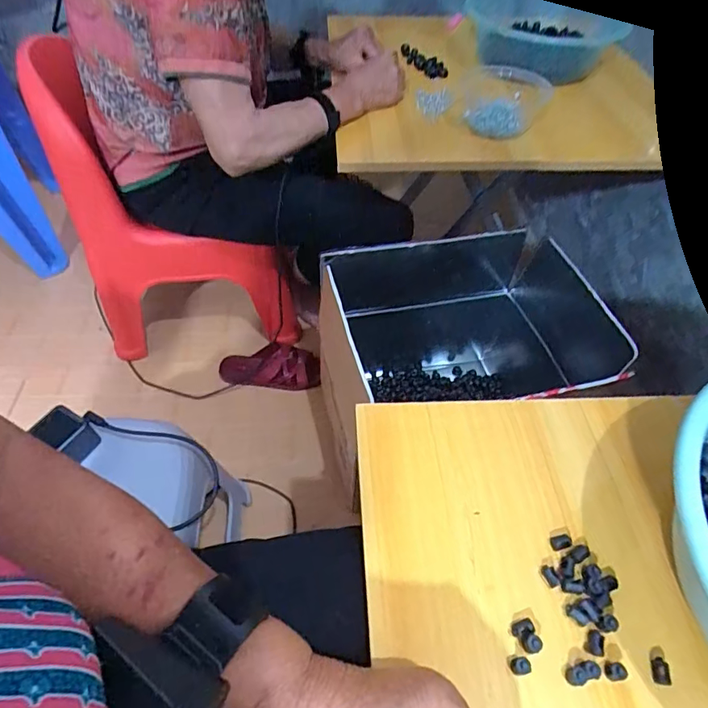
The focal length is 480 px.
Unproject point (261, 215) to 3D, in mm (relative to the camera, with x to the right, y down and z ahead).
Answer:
(-171, -257, 882)

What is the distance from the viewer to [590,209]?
1129 mm

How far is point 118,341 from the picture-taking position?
100.2 cm

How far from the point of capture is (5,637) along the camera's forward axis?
0.541 ft

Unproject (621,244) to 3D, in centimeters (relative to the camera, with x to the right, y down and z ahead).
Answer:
(57.7, -23.6, 102.5)

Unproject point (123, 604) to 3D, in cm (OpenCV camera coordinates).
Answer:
(-11.7, 12.7, 24.1)

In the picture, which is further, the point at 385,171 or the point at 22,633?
the point at 385,171

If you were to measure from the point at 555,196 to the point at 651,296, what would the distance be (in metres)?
0.509

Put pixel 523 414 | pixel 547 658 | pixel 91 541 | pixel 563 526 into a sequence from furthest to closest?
pixel 523 414, pixel 563 526, pixel 547 658, pixel 91 541

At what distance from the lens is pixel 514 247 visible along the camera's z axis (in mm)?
862

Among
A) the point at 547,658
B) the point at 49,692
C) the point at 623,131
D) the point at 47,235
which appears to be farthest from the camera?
the point at 47,235

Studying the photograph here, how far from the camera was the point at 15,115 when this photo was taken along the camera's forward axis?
108.1cm

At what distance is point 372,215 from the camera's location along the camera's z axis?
83.2cm

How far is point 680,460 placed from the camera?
30.6 centimetres

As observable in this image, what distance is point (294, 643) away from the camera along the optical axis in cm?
26.1

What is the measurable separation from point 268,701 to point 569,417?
1.061ft

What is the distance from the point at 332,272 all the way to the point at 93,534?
0.605m

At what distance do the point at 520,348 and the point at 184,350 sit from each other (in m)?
0.772

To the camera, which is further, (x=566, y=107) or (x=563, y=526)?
(x=566, y=107)

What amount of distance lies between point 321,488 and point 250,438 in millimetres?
190

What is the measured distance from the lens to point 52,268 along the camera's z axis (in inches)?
46.96

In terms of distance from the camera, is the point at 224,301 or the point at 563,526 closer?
the point at 563,526

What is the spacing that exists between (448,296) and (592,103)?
1.617 feet
